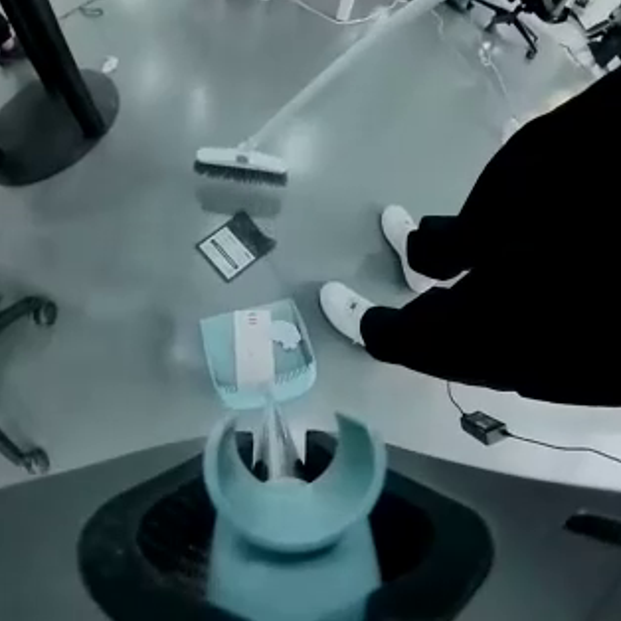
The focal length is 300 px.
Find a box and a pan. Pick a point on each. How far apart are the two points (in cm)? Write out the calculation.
Box: pixel (232, 244), depth ≈ 81.5 cm
Pan: pixel (254, 349), depth ≈ 72.5 cm
Offset across the image ≈ 28.2 cm
Depth offset = 81.5 - 72.5 = 9.0 cm
Distance = √(offset across the image² + depth offset²) = √(28.2² + 9.0²) = 29.6 cm
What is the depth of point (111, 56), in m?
0.962
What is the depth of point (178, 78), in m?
0.959
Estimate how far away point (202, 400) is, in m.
0.704
